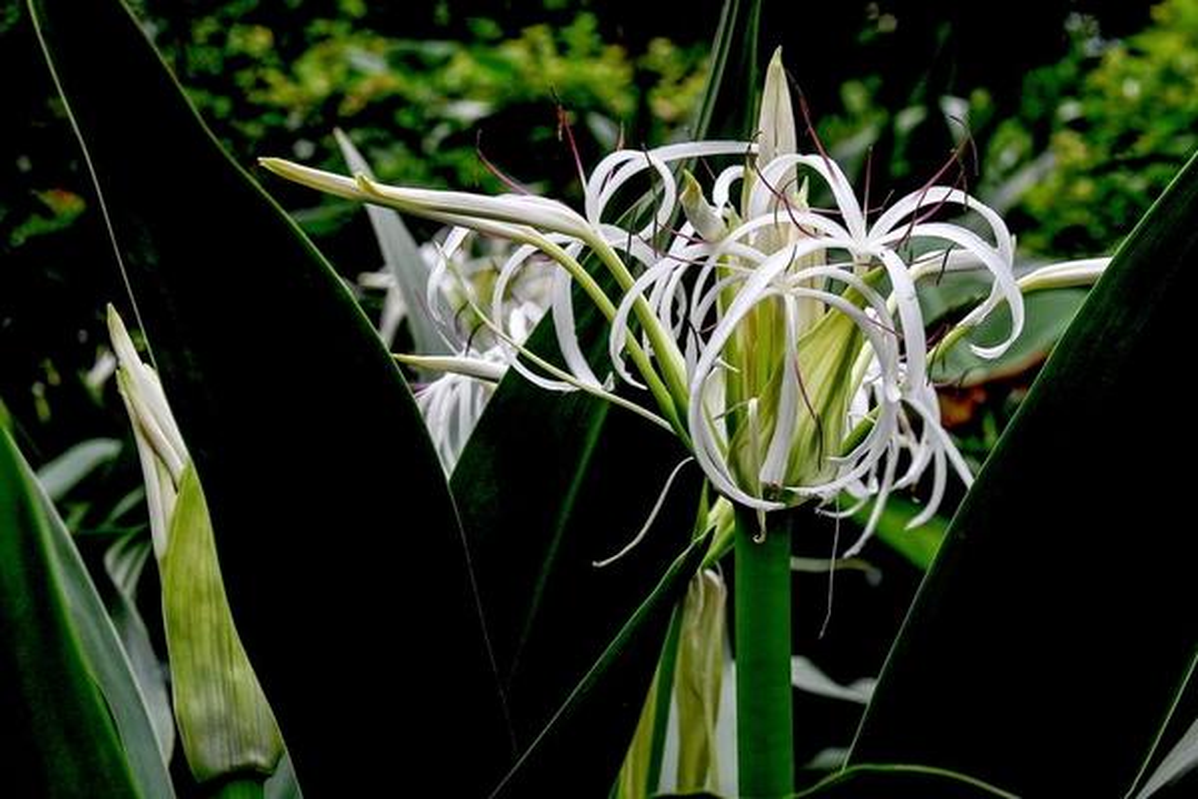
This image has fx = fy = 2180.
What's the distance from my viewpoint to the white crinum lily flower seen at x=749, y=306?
I'd say 0.60 m.
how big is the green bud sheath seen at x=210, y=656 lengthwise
Looks like 0.10 m.
